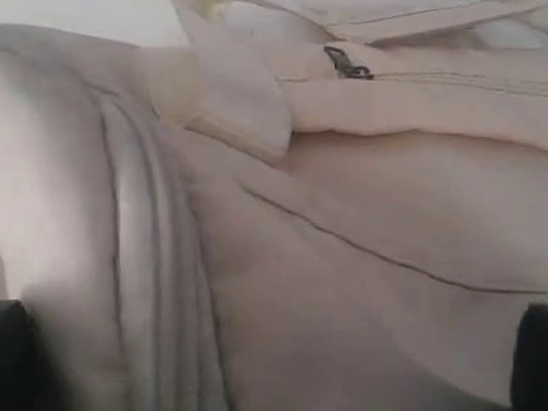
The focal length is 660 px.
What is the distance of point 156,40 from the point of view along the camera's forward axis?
0.36 meters

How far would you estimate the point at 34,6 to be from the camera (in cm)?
36.7

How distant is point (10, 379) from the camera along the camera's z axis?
0.11 meters

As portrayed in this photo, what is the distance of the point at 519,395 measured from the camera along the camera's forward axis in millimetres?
120

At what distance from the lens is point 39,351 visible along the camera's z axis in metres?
0.12

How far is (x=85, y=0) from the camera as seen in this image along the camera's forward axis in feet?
1.22
